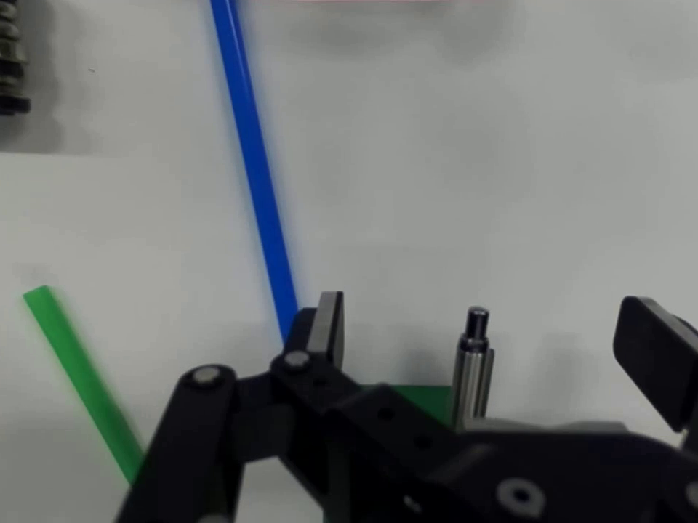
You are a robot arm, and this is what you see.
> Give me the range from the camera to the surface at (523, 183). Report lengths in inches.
Approx. 7.1 in.
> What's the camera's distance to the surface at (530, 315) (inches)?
Approx. 7.5 in.
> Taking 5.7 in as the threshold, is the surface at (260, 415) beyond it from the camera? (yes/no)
No.
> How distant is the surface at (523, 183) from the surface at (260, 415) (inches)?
Approx. 5.0 in.
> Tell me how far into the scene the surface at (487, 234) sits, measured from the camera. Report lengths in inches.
Approx. 7.3 in.
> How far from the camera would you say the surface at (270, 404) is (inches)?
Approx. 4.4 in.
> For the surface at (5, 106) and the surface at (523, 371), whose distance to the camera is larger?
The surface at (523, 371).
